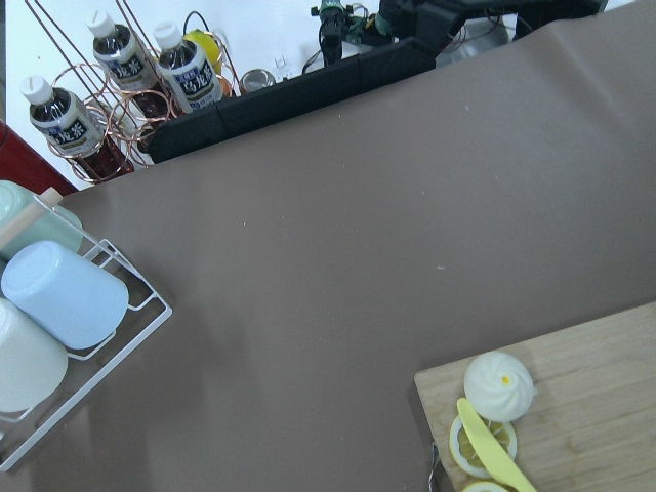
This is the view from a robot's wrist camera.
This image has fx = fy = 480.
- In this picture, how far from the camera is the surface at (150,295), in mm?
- 542 millimeters
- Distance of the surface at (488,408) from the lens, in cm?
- 40.8 centimeters
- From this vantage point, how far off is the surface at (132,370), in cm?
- 50.9 centimeters
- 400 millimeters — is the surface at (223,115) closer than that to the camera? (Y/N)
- N
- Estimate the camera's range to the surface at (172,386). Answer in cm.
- 49.5 centimeters
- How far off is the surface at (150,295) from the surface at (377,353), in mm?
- 264 millimeters
